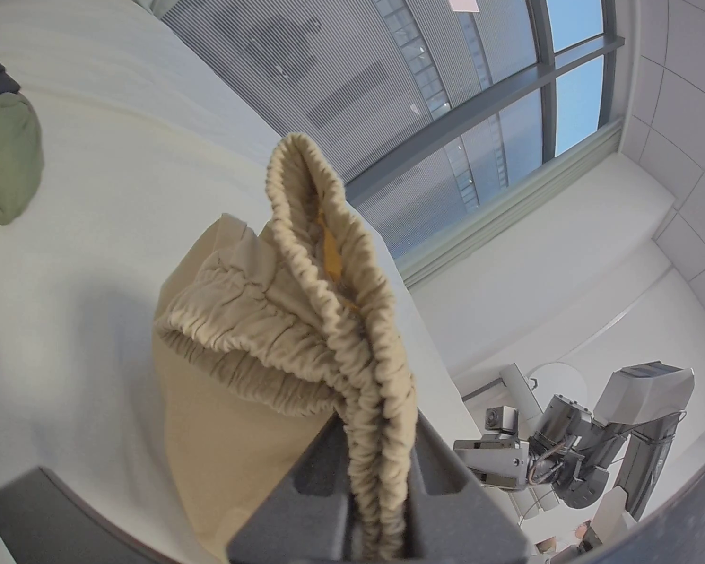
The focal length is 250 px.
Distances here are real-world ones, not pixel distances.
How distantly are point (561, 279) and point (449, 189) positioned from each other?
1172 millimetres

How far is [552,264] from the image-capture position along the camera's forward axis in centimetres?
160.6

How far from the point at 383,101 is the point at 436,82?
32.8cm

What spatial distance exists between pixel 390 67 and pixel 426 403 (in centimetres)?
140.4

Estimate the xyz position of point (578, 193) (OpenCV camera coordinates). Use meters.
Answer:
(1.985, -0.784, 1.555)

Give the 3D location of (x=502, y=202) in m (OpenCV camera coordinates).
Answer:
(1.106, -0.590, 1.567)

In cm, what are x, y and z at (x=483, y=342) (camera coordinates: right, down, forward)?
(105.0, 50.1, 178.5)

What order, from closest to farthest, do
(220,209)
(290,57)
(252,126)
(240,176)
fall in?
(220,209) → (240,176) → (252,126) → (290,57)

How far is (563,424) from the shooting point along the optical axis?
201mm

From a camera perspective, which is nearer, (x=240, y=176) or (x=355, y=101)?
(x=240, y=176)

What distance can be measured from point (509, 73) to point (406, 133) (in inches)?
31.81

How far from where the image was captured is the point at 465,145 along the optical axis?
132.7 centimetres

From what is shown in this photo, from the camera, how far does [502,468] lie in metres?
0.157

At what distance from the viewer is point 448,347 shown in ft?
6.267

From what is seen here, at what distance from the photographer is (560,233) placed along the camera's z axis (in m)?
1.600

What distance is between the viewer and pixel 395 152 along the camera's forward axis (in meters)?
1.315

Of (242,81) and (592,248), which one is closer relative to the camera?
(242,81)

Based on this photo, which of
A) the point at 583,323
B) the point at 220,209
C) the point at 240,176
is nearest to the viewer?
the point at 220,209

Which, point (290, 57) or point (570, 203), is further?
point (570, 203)

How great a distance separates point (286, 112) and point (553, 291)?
2.184 meters

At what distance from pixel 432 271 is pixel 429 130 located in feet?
3.660

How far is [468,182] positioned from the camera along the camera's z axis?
1.598 metres

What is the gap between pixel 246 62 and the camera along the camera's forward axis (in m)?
0.758
